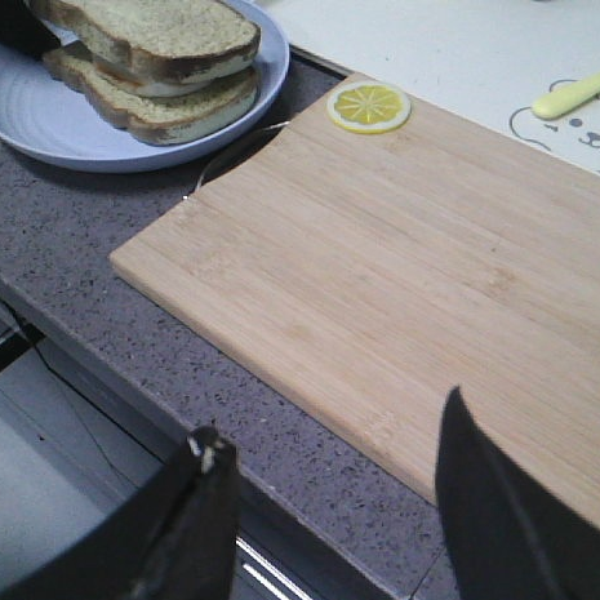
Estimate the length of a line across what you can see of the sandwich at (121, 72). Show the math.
Real size ≈ 15.8 cm
Opposite edges: (49, 72), (256, 72)
Size in pixels = 256 - 49 = 207 px
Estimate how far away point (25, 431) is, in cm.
123.9
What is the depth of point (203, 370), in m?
0.336
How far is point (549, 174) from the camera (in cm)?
40.5
